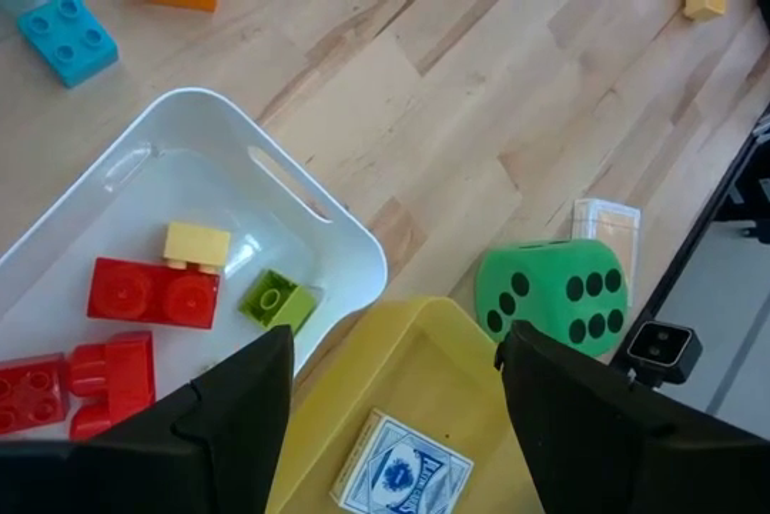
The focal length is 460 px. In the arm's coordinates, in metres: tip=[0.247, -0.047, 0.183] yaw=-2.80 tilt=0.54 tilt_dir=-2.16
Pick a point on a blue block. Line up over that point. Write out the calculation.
Blue block: pixel (60, 27)
Spot straight below the gripper: (237, 282)
Offset right in the image ≈ -0.088 m
Offset up in the image ≈ 0.131 m
Image right, in the arm's axes = (cos(yaw), sin(yaw)) = (cos(-2.80), sin(-2.80)) = (-0.942, -0.335)
Image up, in the arm's axes = (-sin(yaw), cos(yaw)) = (0.335, -0.942)
Move = offset right * image right + offset up * image up = -0.088 * (-0.942, -0.335) + 0.131 * (0.335, -0.942) = (0.127, -0.094) m
Target = tip + move = (0.247, -0.047) + (0.127, -0.094) = (0.374, -0.141) m
Distance to move = sqrt(0.127^2 + (-0.094)^2) = 0.158 m
Already lined up (within 0.02 m)? 0.158 >= 0.02, so no
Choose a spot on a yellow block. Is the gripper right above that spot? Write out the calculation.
Yellow block: pixel (197, 244)
Spot straight below the gripper: (237, 282)
Offset right in the image ≈ -0.027 m
Offset up in the image ≈ 0.023 m
Image right, in the arm's axes = (cos(yaw), sin(yaw)) = (cos(-2.80), sin(-2.80)) = (-0.942, -0.335)
Image up, in the arm's axes = (-sin(yaw), cos(yaw)) = (0.335, -0.942)
Move = offset right * image right + offset up * image up = -0.027 * (-0.942, -0.335) + 0.023 * (0.335, -0.942) = (0.033, -0.013) m
Target = tip + move = (0.247, -0.047) + (0.033, -0.013) = (0.280, -0.060) m
Distance to move = sqrt(0.033^2 + (-0.013)^2) = 0.035 m
Lined up (within 0.02 m)? 0.035 >= 0.02, so no
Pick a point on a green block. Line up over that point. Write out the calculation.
Green block: pixel (552, 283)
Spot straight below the gripper: (237, 282)
Offset right in the image ≈ 0.188 m
Offset up in the image ≈ -0.003 m
Image right, in the arm's axes = (cos(yaw), sin(yaw)) = (cos(-2.80), sin(-2.80)) = (-0.942, -0.335)
Image up, in the arm's axes = (-sin(yaw), cos(yaw)) = (0.335, -0.942)
Move = offset right * image right + offset up * image up = 0.188 * (-0.942, -0.335) + (-0.003) * (0.335, -0.942) = (-0.178, -0.060) m
Target = tip + move = (0.247, -0.047) + (-0.178, -0.060) = (0.069, -0.107) m
Distance to move = sqrt((-0.178)^2 + (-0.060)^2) = 0.188 m
Already lined up (within 0.02 m)? 0.188 >= 0.02, so no
